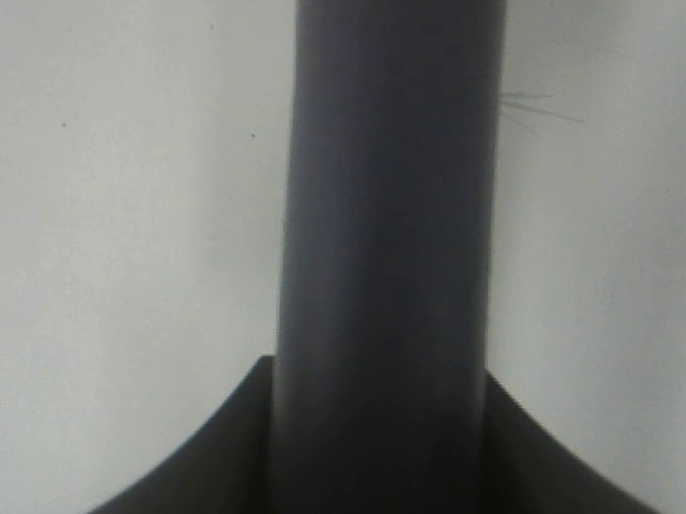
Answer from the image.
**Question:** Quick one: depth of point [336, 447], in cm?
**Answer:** 10.1cm

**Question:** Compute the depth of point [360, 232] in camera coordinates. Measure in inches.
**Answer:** 4.1in

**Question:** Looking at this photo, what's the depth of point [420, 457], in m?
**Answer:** 0.101m

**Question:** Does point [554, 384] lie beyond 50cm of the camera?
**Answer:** no

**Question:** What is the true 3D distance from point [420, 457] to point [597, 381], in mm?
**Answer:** 149mm

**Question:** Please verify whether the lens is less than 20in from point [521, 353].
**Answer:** yes

